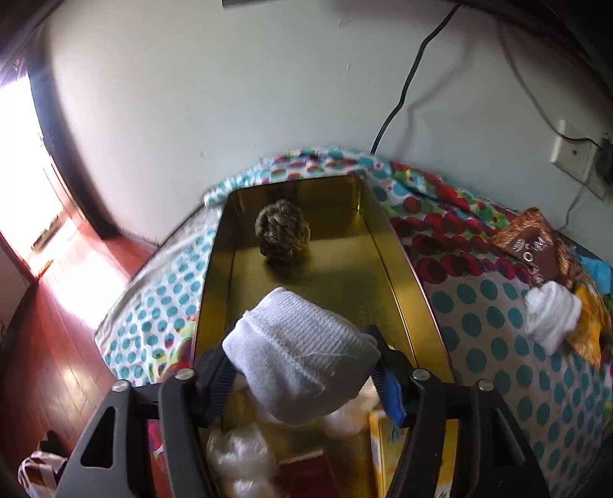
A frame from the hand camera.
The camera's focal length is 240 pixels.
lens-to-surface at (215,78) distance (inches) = 13.1
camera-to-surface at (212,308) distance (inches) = 6.6
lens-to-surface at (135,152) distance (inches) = 23.4
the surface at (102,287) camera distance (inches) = 42.1
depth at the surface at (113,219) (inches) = 47.7
